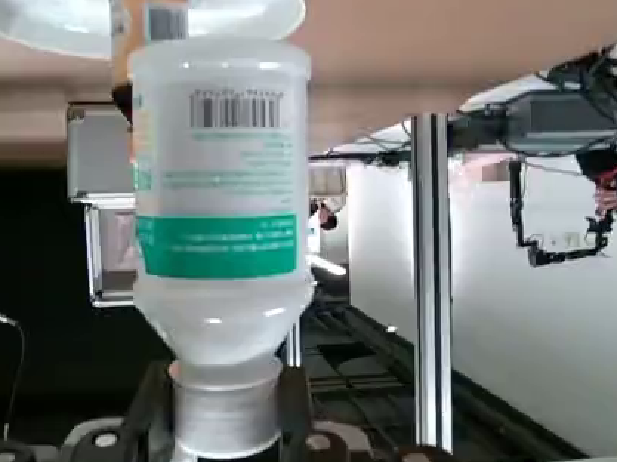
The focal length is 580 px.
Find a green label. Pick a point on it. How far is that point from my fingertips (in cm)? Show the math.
Where the fingertips would meet: at (229, 393), depth ≈ 15.6 cm
Green label: at (196, 249), depth ≈ 12.5 cm
Ahead = object depth - fingertip depth = 12.5 - 15.6 = -3.1 cm
Right of the fingertips ≈ -0.6 cm
Down from the fingertips ≈ -4.1 cm
Straight-line distance = sqrt(ahead^2 + right^2 + down^2) = sqrt((-3.1)^2 + (-0.6)^2 + (-4.1)^2) = 5.2 cm
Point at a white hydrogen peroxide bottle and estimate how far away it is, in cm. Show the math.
Location: (219, 102)
Edges: (219, 39), (222, 458)
Span in pixels = sqrt((222 - 219)^2 + (458 - 39)^2) = 419 px
Real span ≈ 9.5 cm
Distance from the camera = focal length * real span / span in pixels = 580 * 9.5 / 419 = 13.2 cm
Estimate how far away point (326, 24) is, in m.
0.42
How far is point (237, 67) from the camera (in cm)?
12.4
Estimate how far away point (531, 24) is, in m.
0.43
